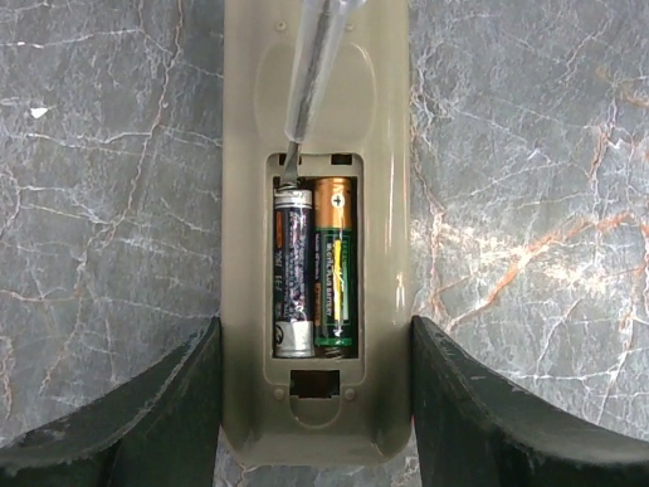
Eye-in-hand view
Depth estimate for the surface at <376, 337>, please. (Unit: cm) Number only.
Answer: 13.4
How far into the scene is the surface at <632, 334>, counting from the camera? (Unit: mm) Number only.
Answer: 160
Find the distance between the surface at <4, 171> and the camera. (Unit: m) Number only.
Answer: 0.152
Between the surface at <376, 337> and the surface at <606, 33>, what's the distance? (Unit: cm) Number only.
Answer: 11.8
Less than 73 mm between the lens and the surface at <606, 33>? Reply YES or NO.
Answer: NO
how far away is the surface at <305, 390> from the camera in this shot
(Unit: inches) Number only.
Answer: 5.3
